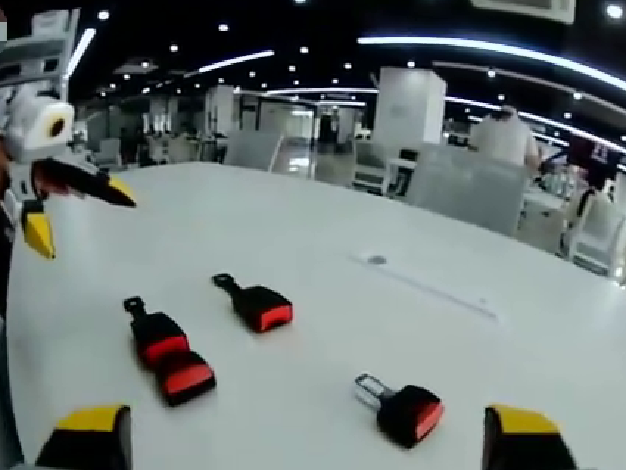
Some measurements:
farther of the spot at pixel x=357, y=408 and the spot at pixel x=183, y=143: The spot at pixel x=183, y=143.
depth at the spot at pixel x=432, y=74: 431 cm.
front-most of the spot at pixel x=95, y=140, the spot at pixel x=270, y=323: The spot at pixel x=270, y=323.
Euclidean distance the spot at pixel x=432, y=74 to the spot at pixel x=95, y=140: 663 cm.
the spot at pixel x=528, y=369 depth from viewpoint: 31 cm.
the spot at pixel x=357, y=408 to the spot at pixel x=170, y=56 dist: 660 cm.
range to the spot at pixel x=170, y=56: 492 cm.
